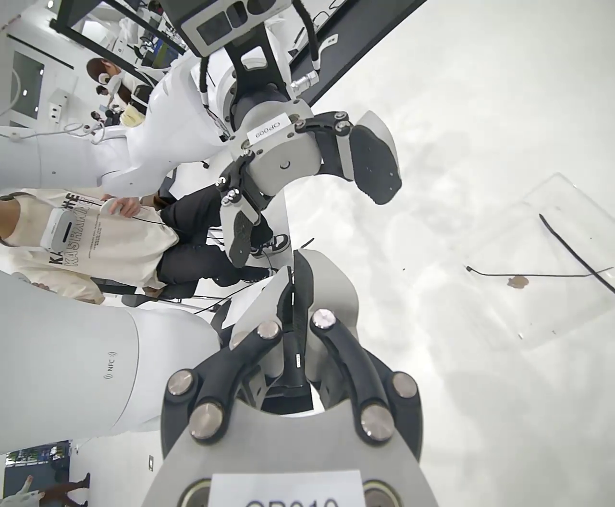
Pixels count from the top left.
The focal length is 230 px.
* **the surface at <469, 317> / the surface at <422, 119> distance:** 23.5 cm
* **distance from camera to the surface at <196, 348>:** 43.8 cm
* **depth to the matching sticker near <267, 129>:** 17.6 cm
